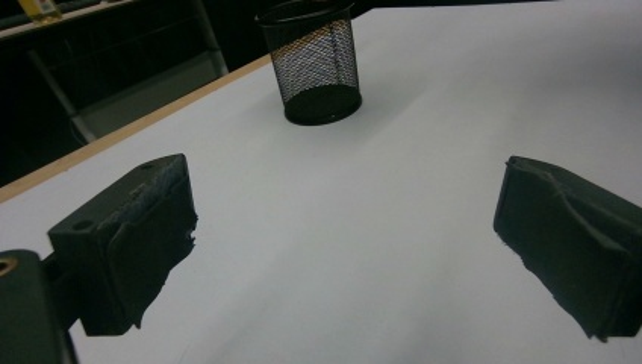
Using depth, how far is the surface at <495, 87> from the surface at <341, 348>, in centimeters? 28.8
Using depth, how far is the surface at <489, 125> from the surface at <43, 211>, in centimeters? 39.4
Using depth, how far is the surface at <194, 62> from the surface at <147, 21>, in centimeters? 27.7
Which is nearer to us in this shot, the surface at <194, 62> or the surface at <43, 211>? surface at <43, 211>
